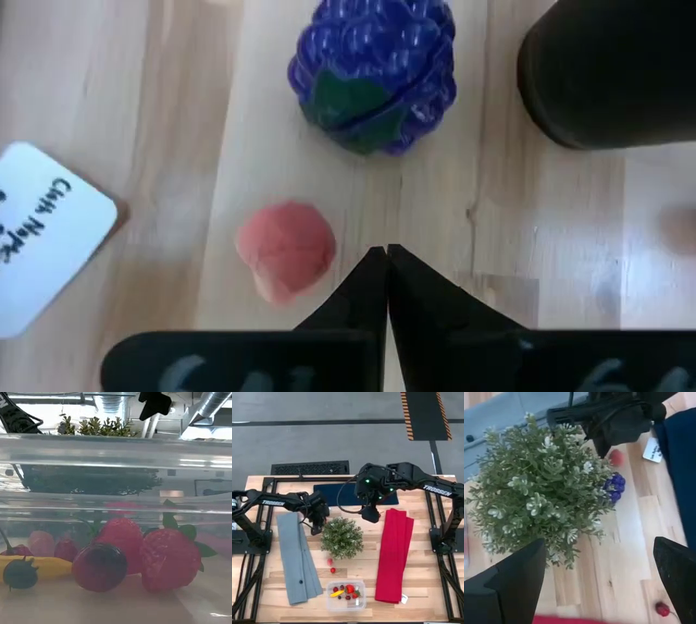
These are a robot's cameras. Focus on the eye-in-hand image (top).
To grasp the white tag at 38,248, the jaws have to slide left.
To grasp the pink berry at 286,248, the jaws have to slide left.
